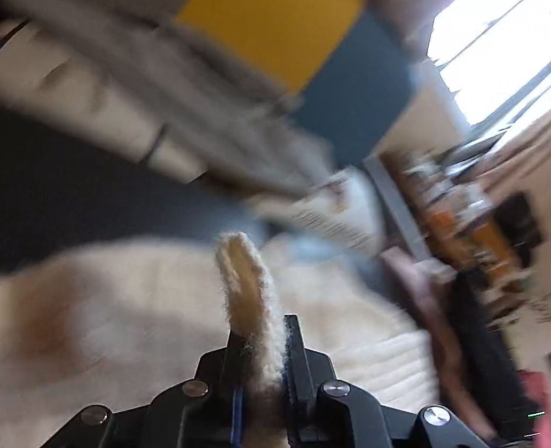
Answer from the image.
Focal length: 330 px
How far does the camera sit from the surface at [362, 156]?
A) 162.4 cm B) 106.5 cm
B
The surface at [467, 400]: how much farther than the surface at [99, 367]?
A) 27.4 cm B) 61.0 cm C) 40.8 cm
A
I'd like to know the distance between the surface at [328, 134] and the surface at [530, 118].
A) 68.4 cm B) 129.2 cm C) 244.0 cm
B
Measure the straight-line distance from the surface at [362, 156] to the surface at [140, 367].
A) 102.1 cm B) 48.2 cm C) 22.7 cm D) 10.7 cm
A
Depth to the surface at [328, 134], please.
A) 28.1 cm B) 51.8 cm C) 95.4 cm
C
In this picture, how far from the camera is the surface at [253, 149]?
A) 32.2 cm B) 121.6 cm C) 62.5 cm
C
Say which is nearer to the lens: the surface at [530, 118] or the surface at [140, 367].
A) the surface at [530, 118] B) the surface at [140, 367]
B
